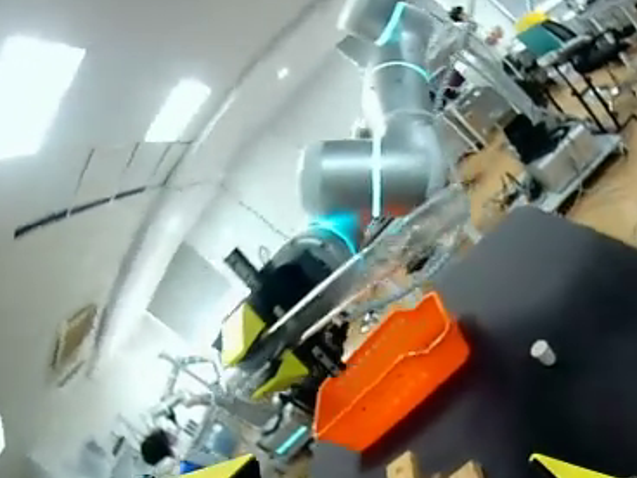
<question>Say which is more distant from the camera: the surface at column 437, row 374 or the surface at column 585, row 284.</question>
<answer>It's the surface at column 437, row 374.</answer>
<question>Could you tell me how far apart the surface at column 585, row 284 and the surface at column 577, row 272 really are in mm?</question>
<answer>About 33 mm, straight-line.</answer>
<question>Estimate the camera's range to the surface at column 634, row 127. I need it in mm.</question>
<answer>It's about 1718 mm away.</answer>
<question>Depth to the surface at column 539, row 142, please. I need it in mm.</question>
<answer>Somewhere near 1921 mm.</answer>
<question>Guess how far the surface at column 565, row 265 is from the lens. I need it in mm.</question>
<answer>Maybe 438 mm.</answer>
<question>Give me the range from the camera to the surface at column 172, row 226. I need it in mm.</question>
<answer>About 4710 mm.</answer>
